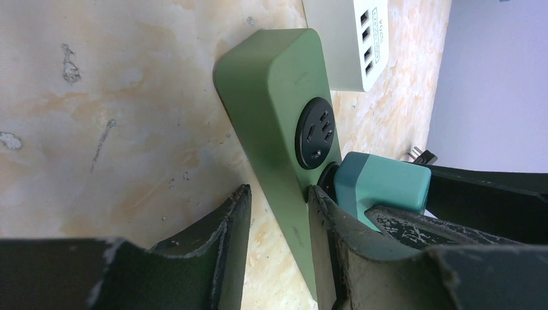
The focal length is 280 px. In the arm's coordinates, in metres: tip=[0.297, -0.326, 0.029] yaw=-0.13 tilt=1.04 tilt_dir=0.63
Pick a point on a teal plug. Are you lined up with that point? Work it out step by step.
Teal plug: at (377, 180)
Where the gripper would land if lowered vertically: (278, 191)
Gap right in the image ≈ 0.029 m
Gap up in the image ≈ 0.007 m
Image right, in the arm's axes = (cos(yaw), sin(yaw)) = (cos(-0.13), sin(-0.13)) = (0.992, -0.130)
Image up, in the arm's axes = (-sin(yaw), cos(yaw)) = (0.130, 0.992)
Move = gap right · image right + gap up · image up = 0.029 · (0.992, -0.130) + 0.007 · (0.130, 0.992) = (0.030, 0.003) m
Goal = tip + move = (0.297, -0.326) + (0.030, 0.003) = (0.327, -0.323) m
Length of the move = √(0.030² + 0.003²) = 0.030 m
Lined up (within 0.02 m)? 0.030 ≥ 0.02, so no
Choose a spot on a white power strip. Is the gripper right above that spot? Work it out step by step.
White power strip: at (349, 22)
Where the gripper would land if lowered vertically: (278, 191)
Gap right in the image ≈ 0.042 m
Gap up in the image ≈ 0.089 m
Image right, in the arm's axes = (cos(yaw), sin(yaw)) = (cos(-0.13), sin(-0.13)) = (0.992, -0.130)
Image up, in the arm's axes = (-sin(yaw), cos(yaw)) = (0.130, 0.992)
Move = gap right · image right + gap up · image up = 0.042 · (0.992, -0.130) + 0.089 · (0.130, 0.992) = (0.053, 0.083) m
Goal = tip + move = (0.297, -0.326) + (0.053, 0.083) = (0.350, -0.243) m
Length of the move = √(0.053² + 0.083²) = 0.098 m
Lined up (within 0.02 m)? 0.098 ≥ 0.02, so no
